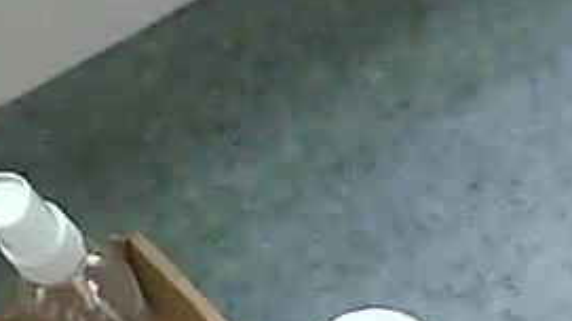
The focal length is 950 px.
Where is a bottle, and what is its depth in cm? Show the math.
Position in the image: (83, 303)
Endpoints: (30, 320), (129, 269)
Span in pixels = √((129 - 30)² + (320 - 269)²) = 111 px
Real span ≈ 3.8 cm
Distance = focal length · real span / span in pixels = 950 · 3.8 / 111 = 32.5 cm
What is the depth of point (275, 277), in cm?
42.2
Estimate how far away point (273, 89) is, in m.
0.490
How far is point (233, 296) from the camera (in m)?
0.420
